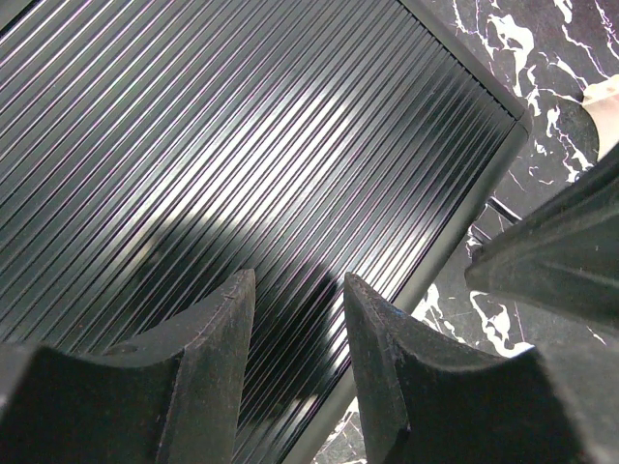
Operator: How far is pixel [333, 239] from me, looking through this camera? (Unit: centimeters)
Robot: I'd say 16.0 centimeters.
Operator: ok so pixel [370, 433] and pixel [594, 272], which one is further away from the camera in this shot
Robot: Pixel [594, 272].
Operator: Order pixel [450, 85] and pixel [452, 356] by distance to the camera: which is closest?
Robot: Pixel [452, 356] is closest.
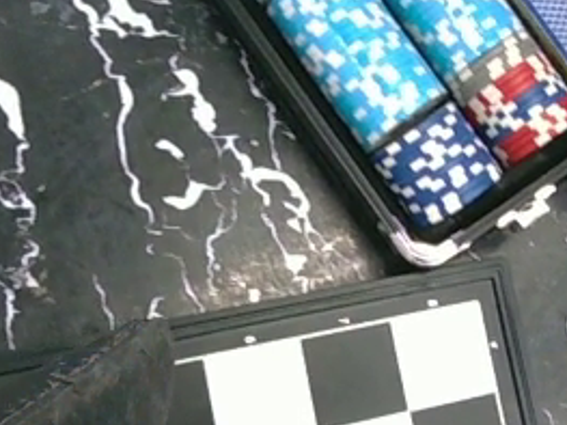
Operator: How far is pixel [384, 361] from me, looking through this camera? (Unit: centimeters)
Robot: I'd say 31.9 centimeters.
Operator: ok so pixel [255, 352] and pixel [111, 389], which one is further away from the camera in this shot
Robot: Pixel [255, 352].
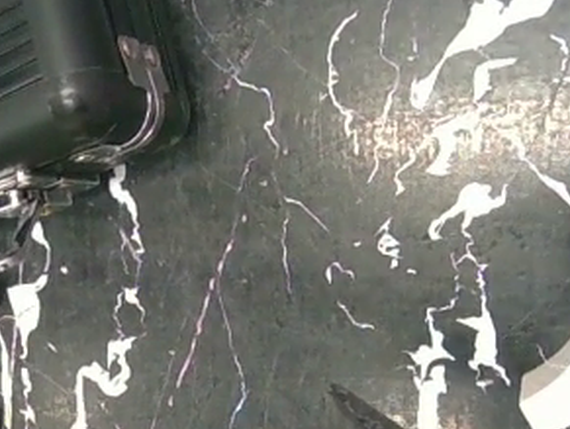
Operator: How far is pixel [384, 91] from me, looking through this camera? (Unit: centimeters)
Robot: I'd say 23.3 centimeters.
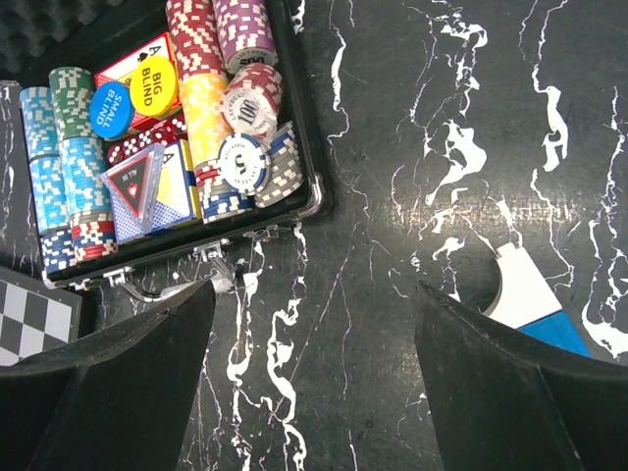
Operator: How far is pixel [183, 172] from me, looking through this camera? (Unit: centimeters)
Robot: I'd say 30.3 centimeters.
